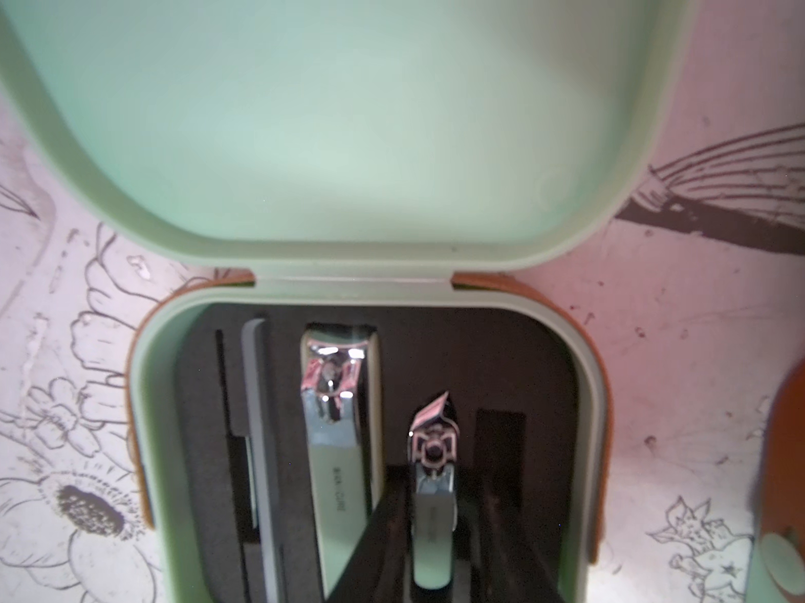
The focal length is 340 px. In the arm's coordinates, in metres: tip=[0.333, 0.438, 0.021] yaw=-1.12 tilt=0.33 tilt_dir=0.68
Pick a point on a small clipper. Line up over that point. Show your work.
Small clipper: at (432, 438)
Going straight down, the gripper lands at: (446, 495)
Error right in the picture ≈ -0.002 m
Error up in the picture ≈ 0.021 m
Picture right, in the arm's axes = (cos(yaw), sin(yaw)) = (cos(-1.12), sin(-1.12)) = (0.436, -0.900)
Picture up, in the arm's axes = (-sin(yaw), cos(yaw)) = (0.900, 0.436)
Move = error right × picture right + error up × picture up = -0.002 × (0.436, -0.900) + 0.021 × (0.900, 0.436) = (0.018, 0.011) m
New position = tip + move = (0.333, 0.438) + (0.018, 0.011) = (0.351, 0.449) m
Length of the move = √(0.018² + 0.011²) = 0.021 m
Already lined up (within 0.02 m)? 0.021 ≥ 0.02, so no
